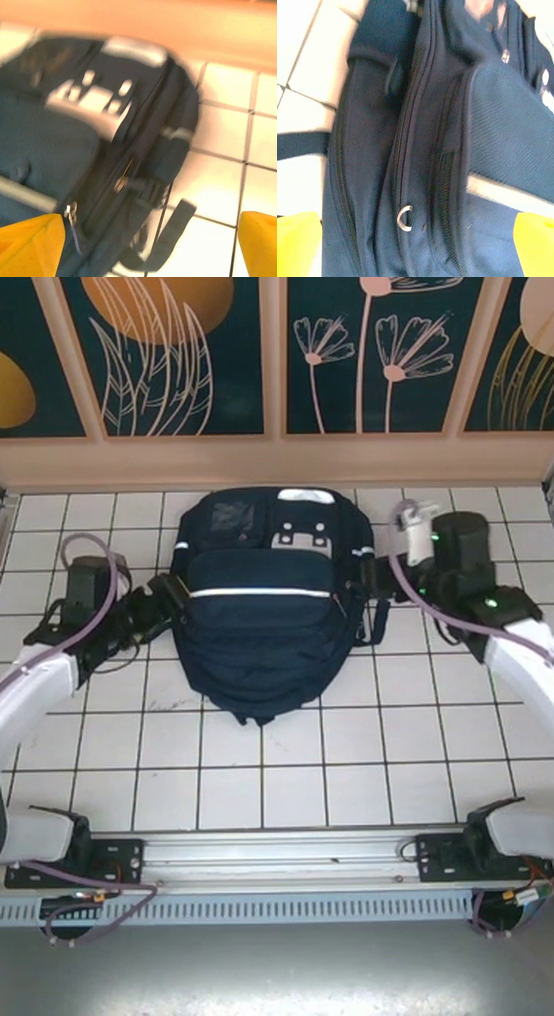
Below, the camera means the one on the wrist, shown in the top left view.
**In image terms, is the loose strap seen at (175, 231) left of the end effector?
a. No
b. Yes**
a.

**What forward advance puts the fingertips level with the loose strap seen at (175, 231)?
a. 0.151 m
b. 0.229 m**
a.

